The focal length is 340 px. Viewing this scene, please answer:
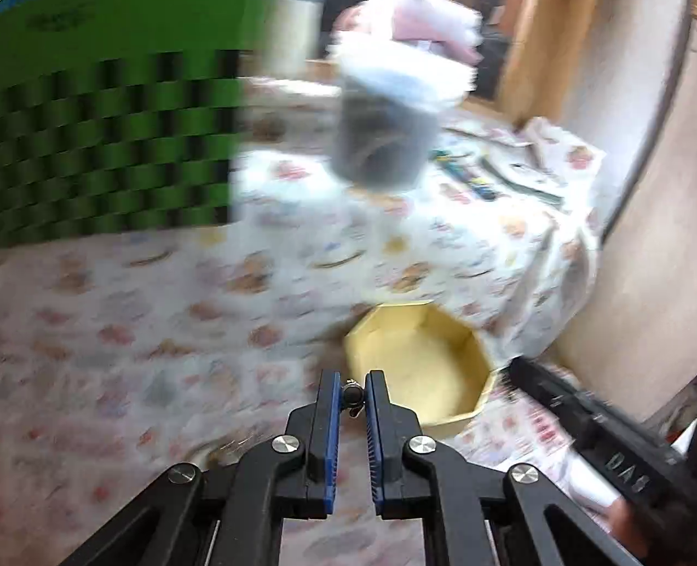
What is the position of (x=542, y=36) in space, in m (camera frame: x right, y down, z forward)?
(0.246, -0.316, 0.288)

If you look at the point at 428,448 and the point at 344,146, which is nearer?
the point at 428,448

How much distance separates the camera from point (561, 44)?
11.16 inches

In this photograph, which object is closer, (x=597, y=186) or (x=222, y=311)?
(x=222, y=311)

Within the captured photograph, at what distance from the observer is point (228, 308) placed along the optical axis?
0.791 ft

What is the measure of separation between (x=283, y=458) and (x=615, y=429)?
0.412 ft

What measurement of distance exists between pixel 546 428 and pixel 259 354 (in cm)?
30.0

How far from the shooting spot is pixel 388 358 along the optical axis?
0.985 feet

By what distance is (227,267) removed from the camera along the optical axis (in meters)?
0.214

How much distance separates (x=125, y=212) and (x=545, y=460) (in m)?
0.383

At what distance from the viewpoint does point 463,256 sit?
26.9 centimetres

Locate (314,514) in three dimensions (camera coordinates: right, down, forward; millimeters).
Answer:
(-8, 52, 62)

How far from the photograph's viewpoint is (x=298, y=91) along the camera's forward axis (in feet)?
0.816

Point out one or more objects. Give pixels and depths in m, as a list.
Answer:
- open yellow hexagonal box (437, 359): 0.305 m
- green checkered box (92, 146): 0.109 m

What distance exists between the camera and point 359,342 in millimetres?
297

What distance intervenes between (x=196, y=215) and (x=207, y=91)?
6.6 centimetres

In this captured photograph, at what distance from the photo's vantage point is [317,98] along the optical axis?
10.13 inches
